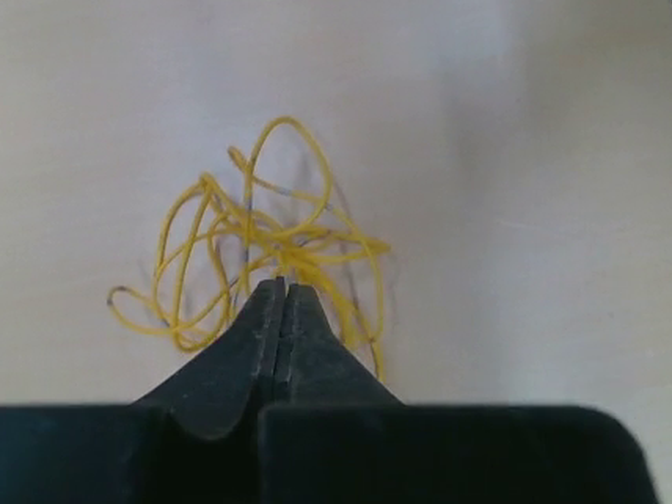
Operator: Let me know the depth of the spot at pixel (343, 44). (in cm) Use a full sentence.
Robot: The camera is separated from the spot at pixel (343, 44) by 20.6 cm.
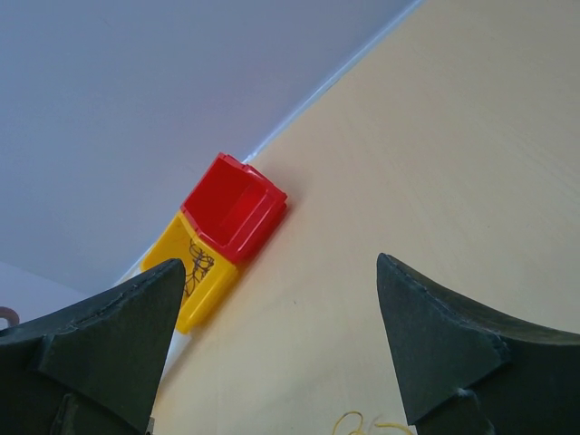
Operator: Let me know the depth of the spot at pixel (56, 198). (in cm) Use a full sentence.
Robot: The camera is separated from the spot at pixel (56, 198) by 75.8 cm.
